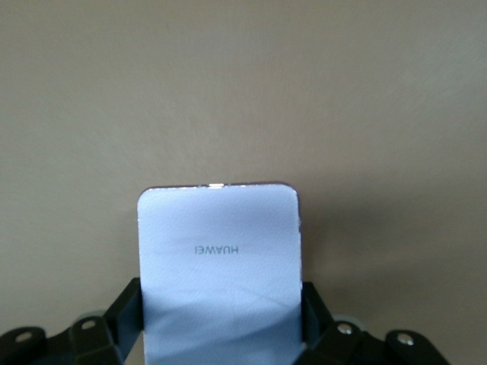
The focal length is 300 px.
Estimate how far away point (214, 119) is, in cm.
17.2
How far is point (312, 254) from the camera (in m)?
0.17
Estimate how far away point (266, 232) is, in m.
0.13
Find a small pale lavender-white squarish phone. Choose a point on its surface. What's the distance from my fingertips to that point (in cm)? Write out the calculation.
Where the fingertips would meet: at (226, 290), depth ~ 16.4 cm
Small pale lavender-white squarish phone: at (221, 245), depth ~ 13.5 cm
Ahead = object depth - fingertip depth = 13.5 - 16.4 = -2.9 cm
Right of the fingertips ~ 0.0 cm
Down from the fingertips ~ -3.2 cm
Distance = sqrt(ahead**2 + right**2 + down**2) = sqrt((-2.9)**2 + 0.0**2 + (-3.2)**2) = 4.3 cm
